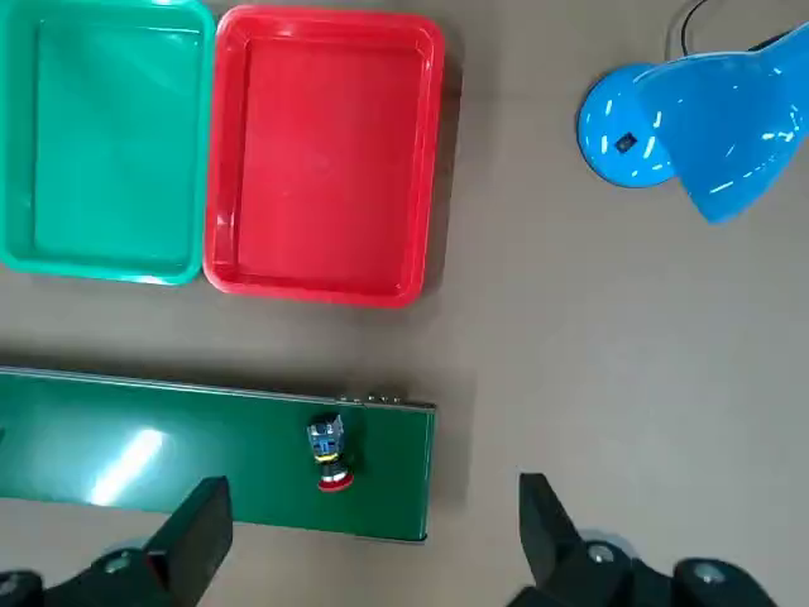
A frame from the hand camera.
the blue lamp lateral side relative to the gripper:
Right.
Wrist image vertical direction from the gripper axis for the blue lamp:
Up.
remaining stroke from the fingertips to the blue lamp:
14.2 centimeters.
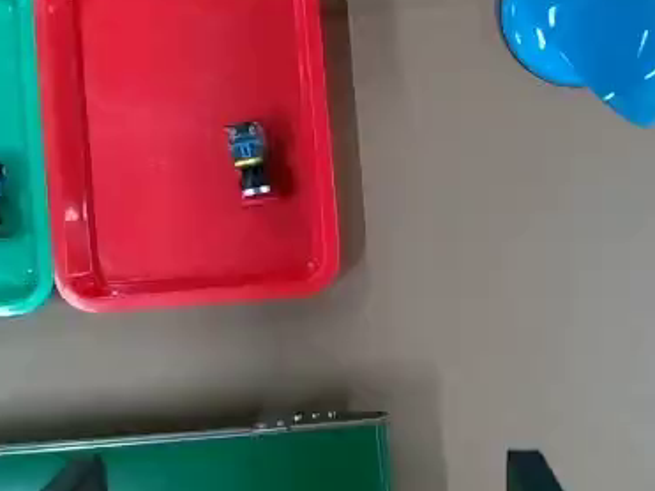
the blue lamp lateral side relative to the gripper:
Right.
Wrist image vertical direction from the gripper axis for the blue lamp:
Up.
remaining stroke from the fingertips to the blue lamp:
19.0 centimeters.
